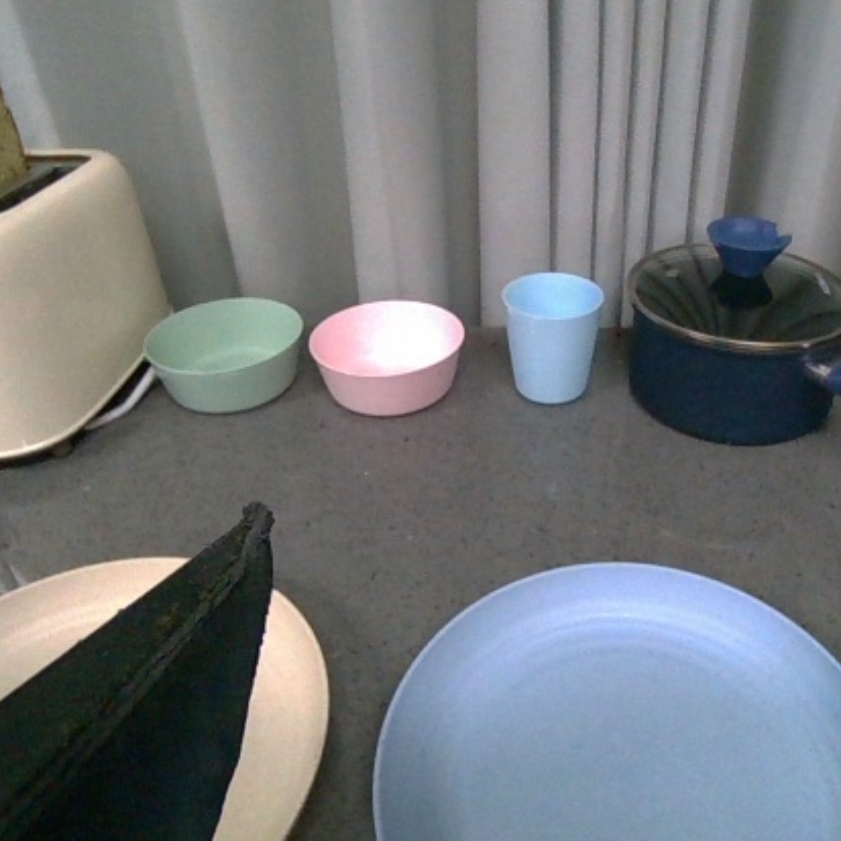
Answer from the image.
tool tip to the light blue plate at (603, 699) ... 323 mm.
